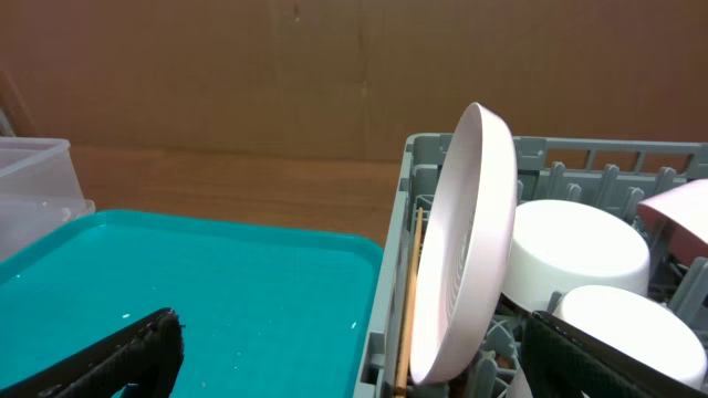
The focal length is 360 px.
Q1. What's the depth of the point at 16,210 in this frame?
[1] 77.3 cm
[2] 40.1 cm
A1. 2

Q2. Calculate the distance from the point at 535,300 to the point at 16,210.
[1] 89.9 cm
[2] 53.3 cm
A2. 2

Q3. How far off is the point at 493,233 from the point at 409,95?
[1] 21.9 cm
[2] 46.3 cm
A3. 2

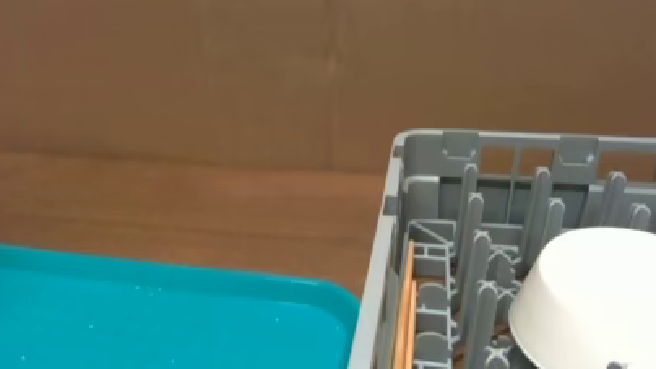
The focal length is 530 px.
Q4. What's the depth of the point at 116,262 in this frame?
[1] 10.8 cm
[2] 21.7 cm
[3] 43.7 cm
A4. 3

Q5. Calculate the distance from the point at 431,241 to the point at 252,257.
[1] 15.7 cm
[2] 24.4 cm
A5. 1

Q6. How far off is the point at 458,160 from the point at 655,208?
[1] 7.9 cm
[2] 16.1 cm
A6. 2

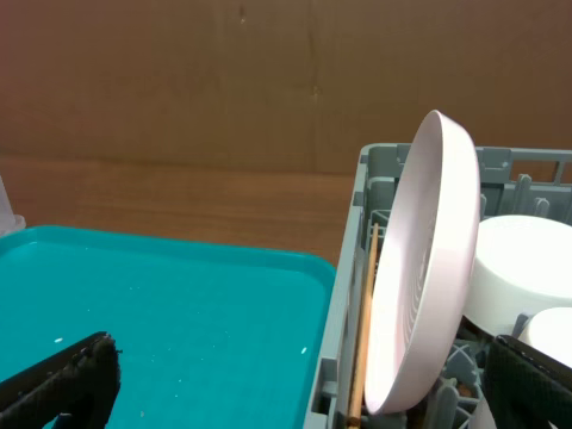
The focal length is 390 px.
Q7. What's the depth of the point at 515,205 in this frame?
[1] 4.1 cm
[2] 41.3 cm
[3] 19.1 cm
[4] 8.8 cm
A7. 2

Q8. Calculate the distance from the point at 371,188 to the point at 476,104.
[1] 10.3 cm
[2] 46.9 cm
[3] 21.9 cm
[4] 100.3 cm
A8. 3

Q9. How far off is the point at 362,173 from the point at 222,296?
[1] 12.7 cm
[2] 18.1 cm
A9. 2

